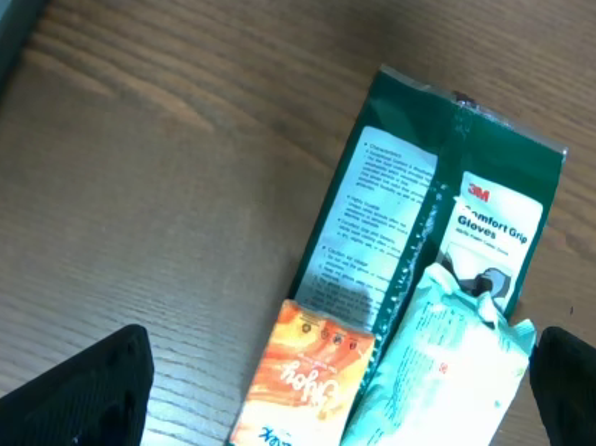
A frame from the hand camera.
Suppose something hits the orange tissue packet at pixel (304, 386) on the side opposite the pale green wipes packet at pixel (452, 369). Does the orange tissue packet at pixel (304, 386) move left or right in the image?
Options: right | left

right

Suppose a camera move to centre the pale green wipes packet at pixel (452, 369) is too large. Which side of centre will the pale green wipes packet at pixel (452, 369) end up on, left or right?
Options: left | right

left

